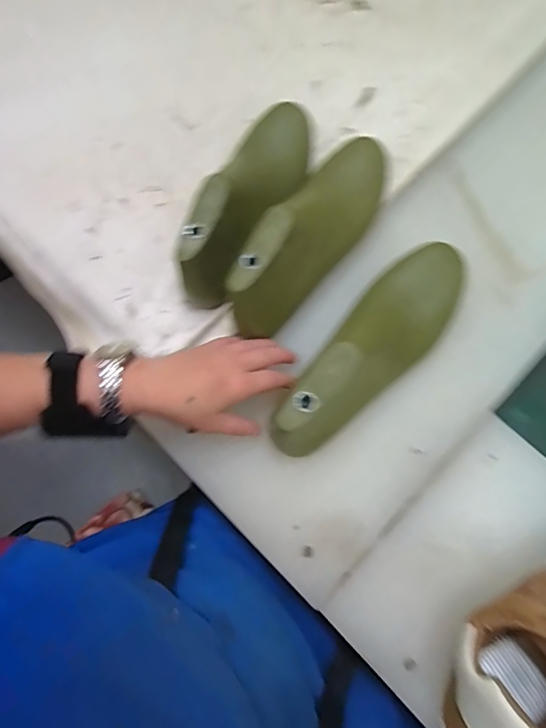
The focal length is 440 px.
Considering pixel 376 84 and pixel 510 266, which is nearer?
pixel 510 266

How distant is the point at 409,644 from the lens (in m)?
0.370

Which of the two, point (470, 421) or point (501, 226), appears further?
point (501, 226)

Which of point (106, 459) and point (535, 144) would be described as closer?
point (535, 144)

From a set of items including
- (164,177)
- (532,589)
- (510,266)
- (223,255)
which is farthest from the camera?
(164,177)

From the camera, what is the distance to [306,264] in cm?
41.4

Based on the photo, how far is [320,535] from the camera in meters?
0.398

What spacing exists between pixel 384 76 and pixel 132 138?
328mm

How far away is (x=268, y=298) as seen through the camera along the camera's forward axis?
401mm

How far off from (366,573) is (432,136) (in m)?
0.487

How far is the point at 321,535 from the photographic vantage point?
398 mm

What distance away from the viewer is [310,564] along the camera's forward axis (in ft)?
1.280

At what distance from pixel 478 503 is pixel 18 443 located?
3.464ft

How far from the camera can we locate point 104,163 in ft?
1.800

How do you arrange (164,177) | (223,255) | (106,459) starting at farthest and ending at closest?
(106,459)
(164,177)
(223,255)

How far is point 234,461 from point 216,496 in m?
0.036

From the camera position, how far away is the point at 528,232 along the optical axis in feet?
1.611

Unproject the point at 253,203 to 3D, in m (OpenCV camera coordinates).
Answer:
(-0.019, -0.157, 0.430)

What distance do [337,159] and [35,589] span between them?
0.470m

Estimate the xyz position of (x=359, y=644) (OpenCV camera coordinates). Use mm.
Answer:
(73, 237, 372)

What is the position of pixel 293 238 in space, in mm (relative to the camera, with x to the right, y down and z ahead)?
(18, -110, 386)

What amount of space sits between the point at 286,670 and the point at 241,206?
0.409 m

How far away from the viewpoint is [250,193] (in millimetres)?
427
